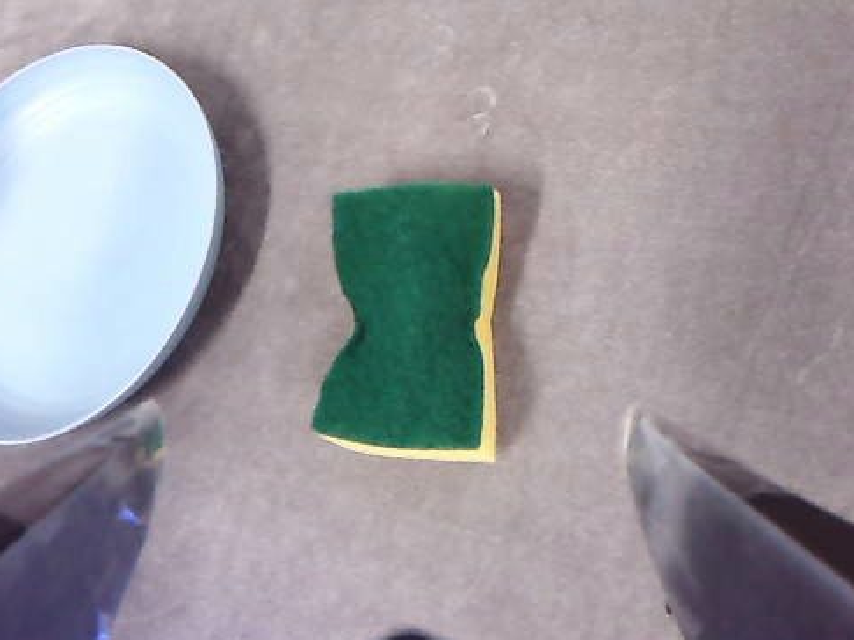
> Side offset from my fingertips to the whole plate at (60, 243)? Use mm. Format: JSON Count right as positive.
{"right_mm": -170}
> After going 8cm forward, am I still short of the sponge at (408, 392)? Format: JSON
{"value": true}
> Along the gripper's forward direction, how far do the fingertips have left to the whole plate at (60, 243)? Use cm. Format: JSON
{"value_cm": 26.8}
